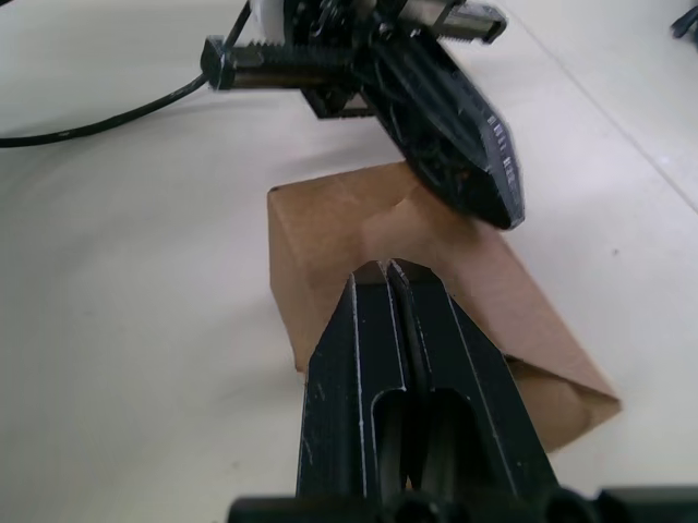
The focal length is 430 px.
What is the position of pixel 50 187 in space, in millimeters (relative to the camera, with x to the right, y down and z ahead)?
(-138, -33, 194)

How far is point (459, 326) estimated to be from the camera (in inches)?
2.80

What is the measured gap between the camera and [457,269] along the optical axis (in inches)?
4.54

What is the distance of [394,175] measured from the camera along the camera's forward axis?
13.6 cm

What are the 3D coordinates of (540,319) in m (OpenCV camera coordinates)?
(0.050, 0.016, 0.111)

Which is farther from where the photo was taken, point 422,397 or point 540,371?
point 540,371

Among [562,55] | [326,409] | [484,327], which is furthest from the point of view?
[562,55]

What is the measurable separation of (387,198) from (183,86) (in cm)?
16.2

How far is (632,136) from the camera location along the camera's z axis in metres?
0.265

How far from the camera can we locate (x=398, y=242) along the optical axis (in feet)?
0.397

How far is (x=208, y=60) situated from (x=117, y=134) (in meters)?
0.119

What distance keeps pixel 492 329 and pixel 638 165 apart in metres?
0.214

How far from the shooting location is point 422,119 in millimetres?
128

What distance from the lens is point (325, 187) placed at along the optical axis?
13.2 cm

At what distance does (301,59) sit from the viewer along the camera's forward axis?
12.9 centimetres

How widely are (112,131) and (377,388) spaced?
214mm

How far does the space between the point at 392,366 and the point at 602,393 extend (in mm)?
65

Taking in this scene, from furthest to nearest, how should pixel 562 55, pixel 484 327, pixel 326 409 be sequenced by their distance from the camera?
1. pixel 562 55
2. pixel 484 327
3. pixel 326 409

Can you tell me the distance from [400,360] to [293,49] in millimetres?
105

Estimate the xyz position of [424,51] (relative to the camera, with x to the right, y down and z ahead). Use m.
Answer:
(0.024, -0.066, 0.135)

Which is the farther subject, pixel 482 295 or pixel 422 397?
pixel 482 295

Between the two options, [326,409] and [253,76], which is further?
[253,76]

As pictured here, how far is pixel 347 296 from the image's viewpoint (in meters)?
0.077
